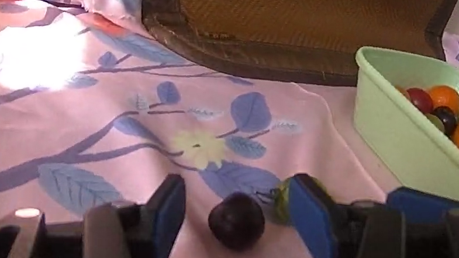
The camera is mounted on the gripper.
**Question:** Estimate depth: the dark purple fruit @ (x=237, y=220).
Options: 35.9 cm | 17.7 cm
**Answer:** 17.7 cm

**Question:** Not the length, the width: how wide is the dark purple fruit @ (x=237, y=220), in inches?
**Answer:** 0.9 in.

